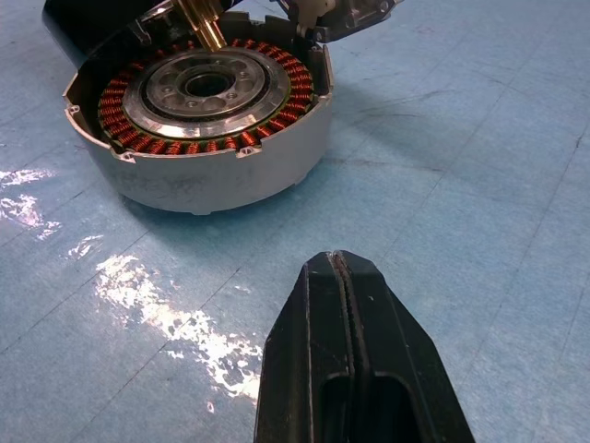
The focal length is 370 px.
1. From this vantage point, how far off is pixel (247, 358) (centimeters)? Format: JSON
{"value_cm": 10.2}
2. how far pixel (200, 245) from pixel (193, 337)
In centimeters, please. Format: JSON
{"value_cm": 3.2}
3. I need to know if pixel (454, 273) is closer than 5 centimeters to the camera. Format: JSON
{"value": false}
